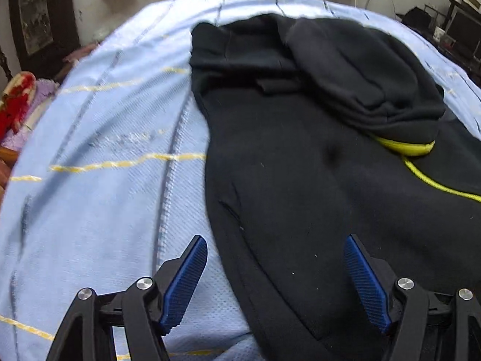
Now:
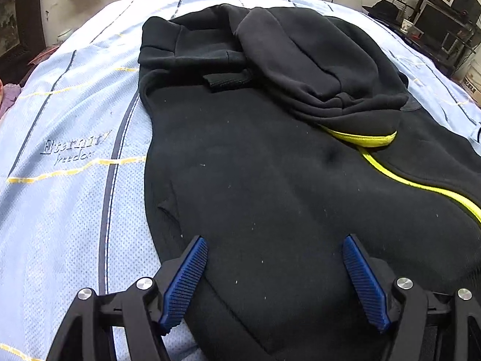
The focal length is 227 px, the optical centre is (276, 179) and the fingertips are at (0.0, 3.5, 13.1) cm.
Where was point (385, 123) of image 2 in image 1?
[424, 133]
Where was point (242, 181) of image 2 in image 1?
[296, 180]
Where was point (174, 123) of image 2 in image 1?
[230, 124]
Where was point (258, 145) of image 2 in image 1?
[311, 149]
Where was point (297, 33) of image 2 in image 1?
[343, 45]
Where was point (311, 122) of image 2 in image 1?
[359, 129]
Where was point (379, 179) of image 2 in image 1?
[419, 185]
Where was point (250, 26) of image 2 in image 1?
[299, 36]
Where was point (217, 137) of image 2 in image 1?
[272, 139]
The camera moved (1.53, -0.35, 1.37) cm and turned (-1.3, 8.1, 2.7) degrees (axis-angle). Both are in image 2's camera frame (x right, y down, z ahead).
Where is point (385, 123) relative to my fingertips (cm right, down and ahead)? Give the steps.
Match in image 1: (424, 133)
Lens distortion: too large to triangulate
Depth by eye ~ 18.8 cm
Right of the camera ~ 10.1 cm
Down from the camera ~ -5.1 cm
Offset = (right, down, depth) - fingertips = (10.1, -5.1, 18.8) - (0.0, 3.5, 13.1) = (10.1, -8.6, 5.7) cm
Between the fingers? no
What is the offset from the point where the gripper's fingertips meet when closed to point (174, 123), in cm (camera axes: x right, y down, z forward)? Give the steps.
Match in image 1: (230, 124)
Lens distortion: too large to triangulate
Depth by eye ~ 16.9 cm
Right of the camera ~ -8.3 cm
Down from the camera ~ -4.5 cm
Offset = (right, down, depth) - fingertips = (-8.3, -4.5, 16.9) - (0.0, 3.5, 13.1) = (-8.3, -8.0, 3.8) cm
Between the fingers? no
